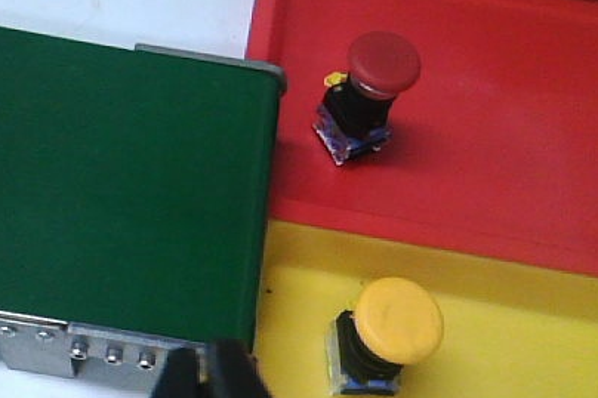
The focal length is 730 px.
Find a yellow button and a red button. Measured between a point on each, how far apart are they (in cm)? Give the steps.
Yellow button: at (400, 323), depth ≈ 30.9 cm
Red button: at (384, 58), depth ≈ 37.2 cm
Offset across the image ≈ 12.5 cm
Depth offset = 37.2 - 30.9 = 6.3 cm
Distance = √(offset across the image² + depth offset²) = √(12.5² + 6.3²) = 14.0 cm
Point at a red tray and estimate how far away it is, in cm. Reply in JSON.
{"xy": [532, 153], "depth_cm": 44.5}
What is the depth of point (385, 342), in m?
0.305
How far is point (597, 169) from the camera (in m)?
0.443
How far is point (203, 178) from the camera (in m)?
0.340
